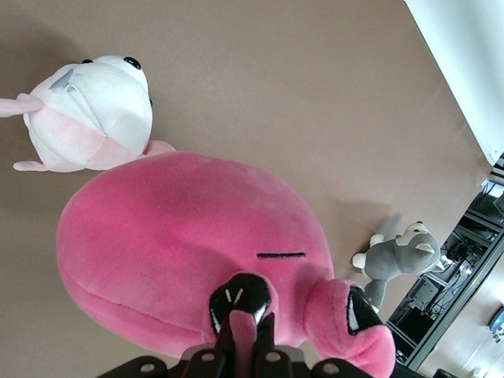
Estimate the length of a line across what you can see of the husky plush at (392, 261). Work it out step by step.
Actual span ≈ 19.6 cm
Edges: (366, 277), (433, 238)
Span in pixels = sqrt((433 - 366)^2 + (277 - 238)^2) = 78 px
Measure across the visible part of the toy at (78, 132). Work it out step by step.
Actual span ≈ 8.5 cm
Edges: (60, 68), (89, 168)
Span in pixels = sqrt((89 - 60)^2 + (168 - 68)^2) = 104 px
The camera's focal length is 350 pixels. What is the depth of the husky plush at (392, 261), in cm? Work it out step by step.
Distance from the camera = focal length * actual span / span in pixels = 350 * 19.6 / 78 = 87.9 cm
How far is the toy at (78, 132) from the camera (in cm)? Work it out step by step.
Distance from the camera = focal length * actual span / span in pixels = 350 * 8.5 / 104 = 28.6 cm
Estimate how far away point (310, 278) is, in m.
0.188
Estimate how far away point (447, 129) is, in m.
0.889
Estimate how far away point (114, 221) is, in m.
0.183
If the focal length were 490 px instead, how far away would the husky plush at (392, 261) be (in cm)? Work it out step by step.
Distance from the camera = focal length * actual span / span in pixels = 490 * 19.6 / 78 = 123.1 cm
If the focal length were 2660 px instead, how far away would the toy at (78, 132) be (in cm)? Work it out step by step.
Distance from the camera = focal length * actual span / span in pixels = 2660 * 8.5 / 104 = 217.4 cm
